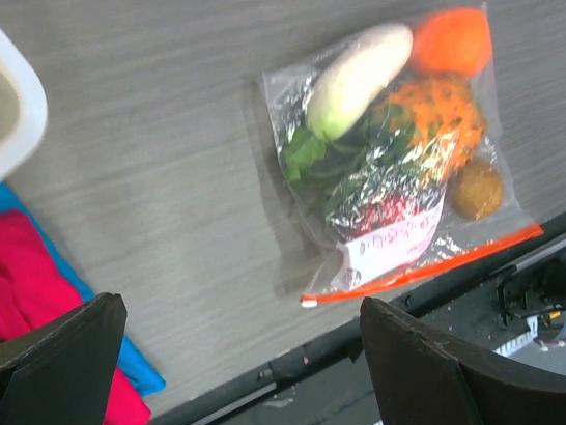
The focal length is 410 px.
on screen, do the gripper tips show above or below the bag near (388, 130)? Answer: below
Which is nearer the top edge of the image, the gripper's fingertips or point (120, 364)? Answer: the gripper's fingertips
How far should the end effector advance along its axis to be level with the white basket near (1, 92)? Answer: 14.1 cm
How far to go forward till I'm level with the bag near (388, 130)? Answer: 23.0 cm
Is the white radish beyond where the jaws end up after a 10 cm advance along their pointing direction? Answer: yes
